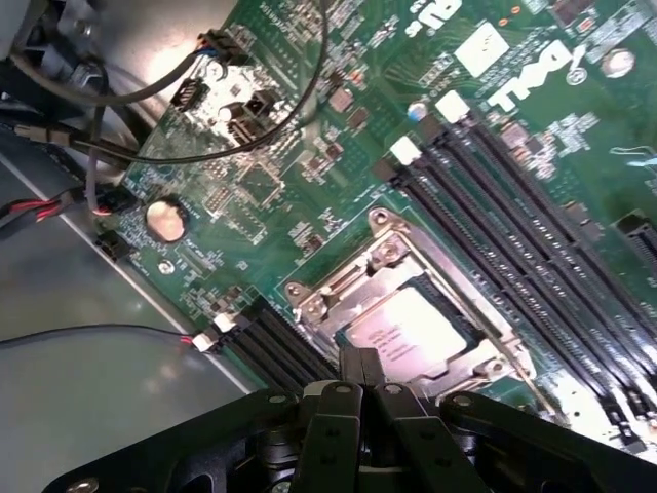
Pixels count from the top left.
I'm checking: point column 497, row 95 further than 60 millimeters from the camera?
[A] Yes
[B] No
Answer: A
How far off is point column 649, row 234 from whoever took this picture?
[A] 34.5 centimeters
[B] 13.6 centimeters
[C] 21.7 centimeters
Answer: B
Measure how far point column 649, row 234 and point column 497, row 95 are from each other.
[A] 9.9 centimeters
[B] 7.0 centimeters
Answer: B
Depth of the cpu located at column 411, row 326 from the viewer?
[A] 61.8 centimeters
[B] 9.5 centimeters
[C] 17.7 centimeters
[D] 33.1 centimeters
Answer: C
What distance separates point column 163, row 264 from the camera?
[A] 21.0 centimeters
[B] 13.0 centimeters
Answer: A
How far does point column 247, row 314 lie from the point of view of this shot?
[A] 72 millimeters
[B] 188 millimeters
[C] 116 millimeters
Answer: B
